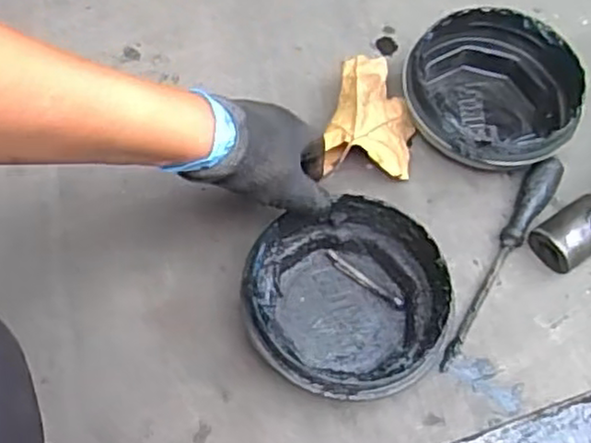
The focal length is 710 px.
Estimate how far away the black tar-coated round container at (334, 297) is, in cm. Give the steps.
Edge pixels: (240, 297), (453, 297)
Physical span across the view: about 17.2 cm
Span in the image = 453 - 240 = 213 px
Depth = focal length * physical span / span in the image = 710 * 17.2 / 213 = 57.3 cm
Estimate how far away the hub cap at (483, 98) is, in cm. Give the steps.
Edge pixels: (402, 85), (586, 85)
Physical span across the view: about 17.6 cm
Span in the image = 586 - 402 = 184 px
Depth = focal length * physical span / span in the image = 710 * 17.6 / 184 = 67.9 cm
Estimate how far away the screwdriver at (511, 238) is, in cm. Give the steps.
Edge pixels: (551, 157), (445, 370)
Physical span across the view: about 21.0 cm
Span in the image = sqrt((551 - 445)^2 + (370 - 157)^2) = 238 px
Depth = focal length * physical span / span in the image = 710 * 21.0 / 238 = 62.6 cm
